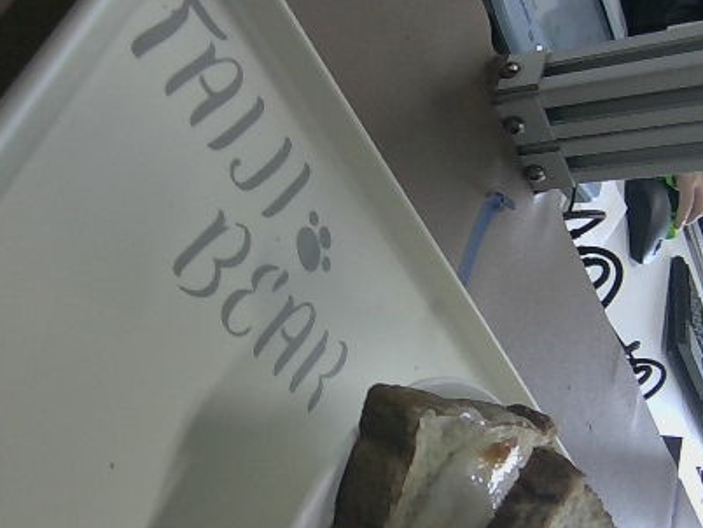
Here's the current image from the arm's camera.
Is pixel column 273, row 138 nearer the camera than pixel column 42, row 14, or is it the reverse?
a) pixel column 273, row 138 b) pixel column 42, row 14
b
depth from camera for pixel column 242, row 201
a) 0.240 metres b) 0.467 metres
a
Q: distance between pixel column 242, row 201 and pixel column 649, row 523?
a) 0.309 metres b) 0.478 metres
b
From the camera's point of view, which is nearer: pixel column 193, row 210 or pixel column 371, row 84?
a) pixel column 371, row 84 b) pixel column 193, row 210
b
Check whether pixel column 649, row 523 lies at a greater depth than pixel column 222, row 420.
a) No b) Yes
b
